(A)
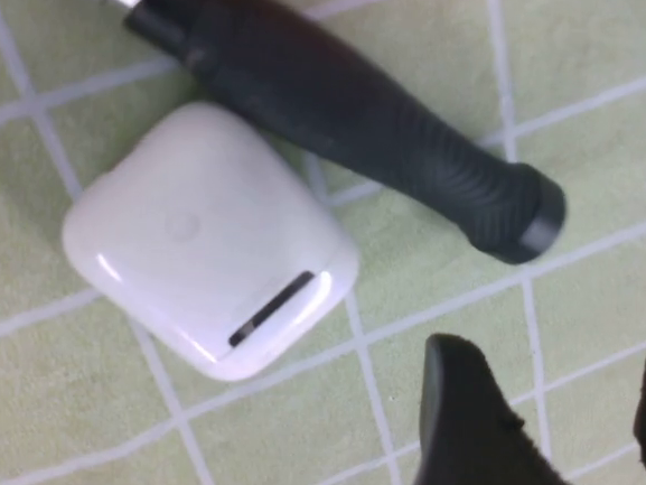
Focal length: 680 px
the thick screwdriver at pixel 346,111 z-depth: 13.5 cm
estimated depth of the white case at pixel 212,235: 12.9 cm
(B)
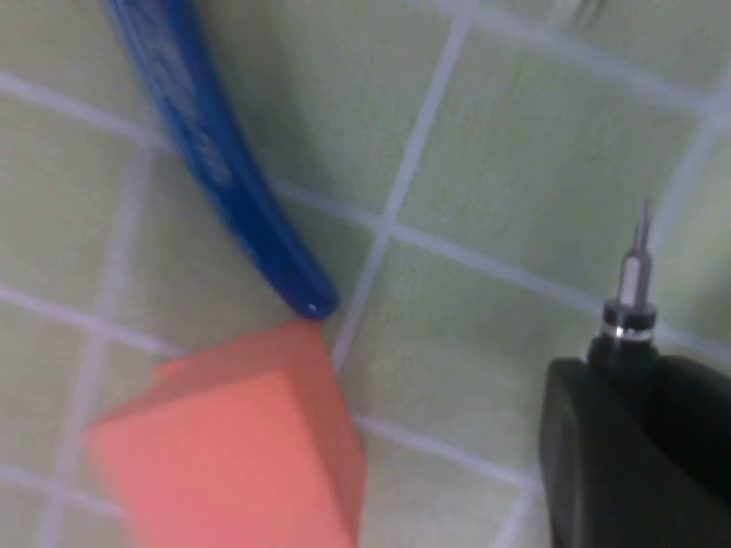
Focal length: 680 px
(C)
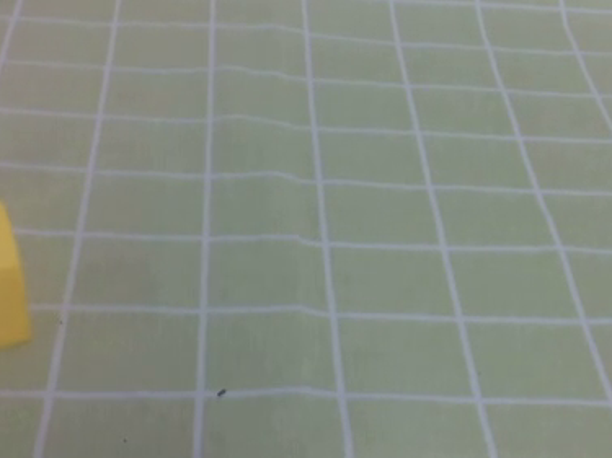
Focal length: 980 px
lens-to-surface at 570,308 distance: 38.6 cm
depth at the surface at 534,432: 33.4 cm
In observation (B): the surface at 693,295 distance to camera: 15.8 cm
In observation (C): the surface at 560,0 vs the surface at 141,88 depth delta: 12.4 cm
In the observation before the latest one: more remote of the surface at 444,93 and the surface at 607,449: the surface at 444,93
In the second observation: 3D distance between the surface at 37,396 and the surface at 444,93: 12.0 cm
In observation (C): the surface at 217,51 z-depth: 50.6 cm
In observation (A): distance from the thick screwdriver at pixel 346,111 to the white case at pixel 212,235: 3.6 cm
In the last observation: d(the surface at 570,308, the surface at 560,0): 27.3 cm
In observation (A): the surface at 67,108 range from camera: 12.8 cm
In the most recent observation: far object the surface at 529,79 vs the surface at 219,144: the surface at 529,79
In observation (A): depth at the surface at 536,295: 18.1 cm
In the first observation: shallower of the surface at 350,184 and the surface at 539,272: the surface at 350,184
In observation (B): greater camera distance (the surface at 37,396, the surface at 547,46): the surface at 37,396
